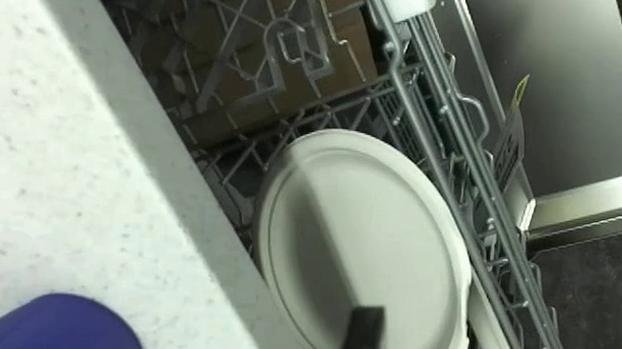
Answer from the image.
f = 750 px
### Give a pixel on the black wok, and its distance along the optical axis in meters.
This image doesn't seem to have a black wok in it.

### depth check: the dishwasher door at pixel (535, 26) beyond the spot at (602, 245)? Yes or no?
No.

### Camera-to-spot at (617, 257) range? Reply in plain English.
The spot at (617, 257) sits about 1.157 m away.

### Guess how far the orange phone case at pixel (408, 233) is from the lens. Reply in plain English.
I don't see an orange phone case.

